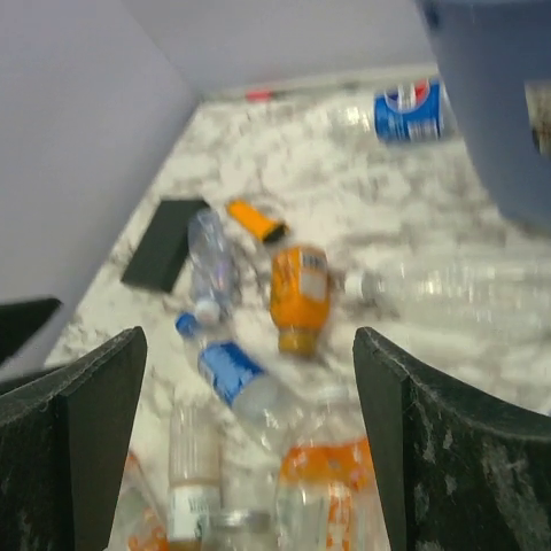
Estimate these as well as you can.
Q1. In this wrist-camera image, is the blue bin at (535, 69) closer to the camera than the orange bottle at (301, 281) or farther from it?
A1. closer

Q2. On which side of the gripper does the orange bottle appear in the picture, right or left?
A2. right

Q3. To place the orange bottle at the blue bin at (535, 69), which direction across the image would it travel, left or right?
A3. right

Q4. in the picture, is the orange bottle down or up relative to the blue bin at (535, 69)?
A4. down

